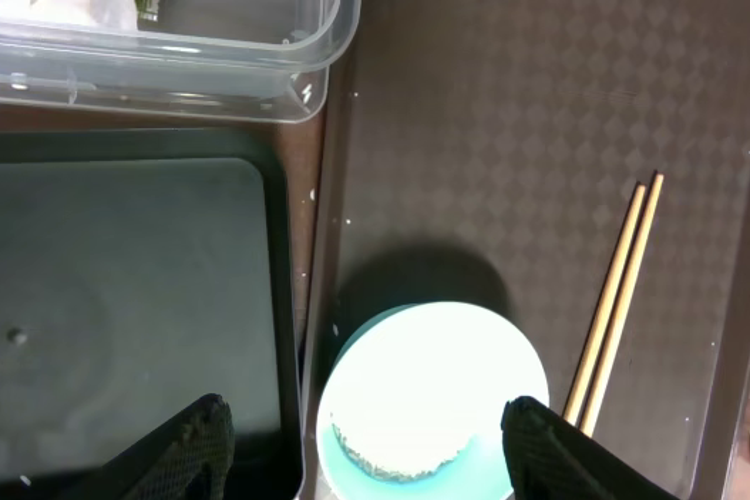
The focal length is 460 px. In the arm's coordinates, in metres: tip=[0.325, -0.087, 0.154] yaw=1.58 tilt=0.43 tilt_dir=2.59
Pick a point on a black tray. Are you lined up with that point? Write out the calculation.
Black tray: at (98, 255)
Where the gripper would land: (296, 291)
Error right in the image ≈ -0.097 m
Error up in the image ≈ 0.021 m
Image right, in the arm's axes = (cos(yaw), sin(yaw)) = (cos(1.58), sin(1.58)) = (-0.009, 1.000)
Image up, in the arm's axes = (-sin(yaw), cos(yaw)) = (-1.000, -0.009)
Move = error right × image right + error up × image up = -0.097 × (-0.009, 1.000) + 0.021 × (-1.000, -0.009) = (-0.020, -0.097) m
Goal = tip + move = (0.325, -0.087) + (-0.020, -0.097) = (0.305, -0.184) m
Distance to move = √((-0.020)² + (-0.097)²) = 0.099 m
Lined up (within 0.02 m)? 0.099 ≥ 0.02, so no
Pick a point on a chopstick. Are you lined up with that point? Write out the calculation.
Chopstick: at (626, 289)
Where the gripper would land: (296, 291)
Error right in the image ≈ 0.210 m
Error up in the image ≈ -0.006 m
Image right, in the arm's axes = (cos(yaw), sin(yaw)) = (cos(1.58), sin(1.58)) = (-0.009, 1.000)
Image up, in the arm's axes = (-sin(yaw), cos(yaw)) = (-1.000, -0.009)
Move = error right × image right + error up × image up = 0.210 × (-0.009, 1.000) + (-0.006) × (-1.000, -0.009) = (0.004, 0.210) m
Goal = tip + move = (0.325, -0.087) + (0.004, 0.210) = (0.329, 0.123) m
Distance to move = √(0.004² + 0.210²) = 0.210 m
Lined up (within 0.02 m)? 0.210 ≥ 0.02, so no
